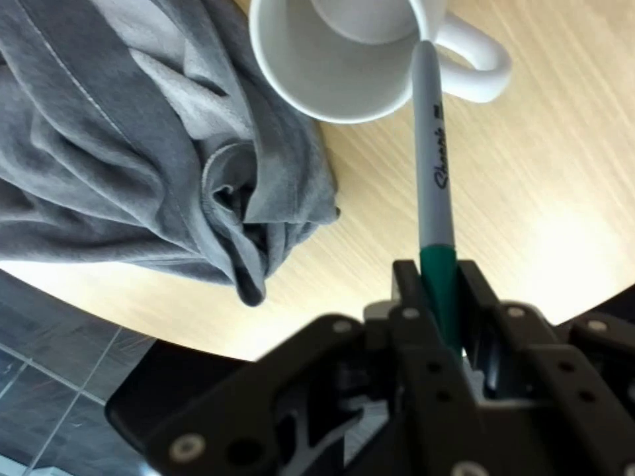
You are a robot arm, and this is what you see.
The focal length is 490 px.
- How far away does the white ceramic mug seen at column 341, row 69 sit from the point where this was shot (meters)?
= 0.296
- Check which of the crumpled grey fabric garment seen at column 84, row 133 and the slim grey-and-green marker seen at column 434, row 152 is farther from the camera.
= crumpled grey fabric garment
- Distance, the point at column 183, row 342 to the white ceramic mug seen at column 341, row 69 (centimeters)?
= 51.6
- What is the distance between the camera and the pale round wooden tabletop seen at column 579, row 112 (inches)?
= 13.0
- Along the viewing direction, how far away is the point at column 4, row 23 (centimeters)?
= 32.3
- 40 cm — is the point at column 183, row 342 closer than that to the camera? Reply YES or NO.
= NO.
